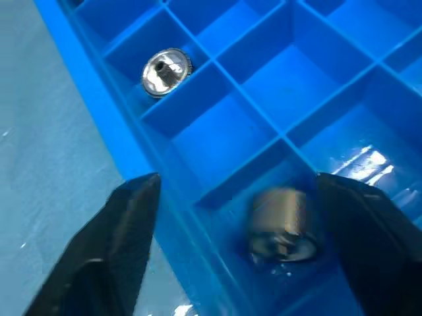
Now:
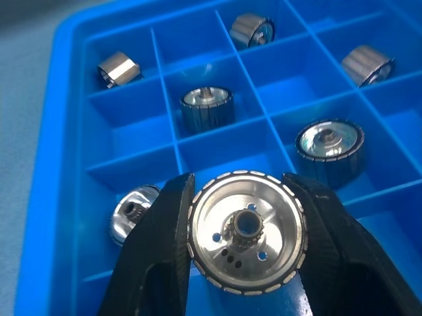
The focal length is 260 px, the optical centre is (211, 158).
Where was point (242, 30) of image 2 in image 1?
out of view
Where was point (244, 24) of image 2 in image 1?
out of view
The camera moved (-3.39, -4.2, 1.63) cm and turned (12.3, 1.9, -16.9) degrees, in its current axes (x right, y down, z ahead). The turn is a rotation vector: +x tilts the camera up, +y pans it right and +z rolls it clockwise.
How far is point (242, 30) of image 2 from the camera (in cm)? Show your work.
In image 1: out of view, so can't triangulate
Depth ≈ 19.4 cm
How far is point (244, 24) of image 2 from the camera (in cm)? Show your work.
In image 1: out of view, so can't triangulate
Depth ≈ 19.4 cm
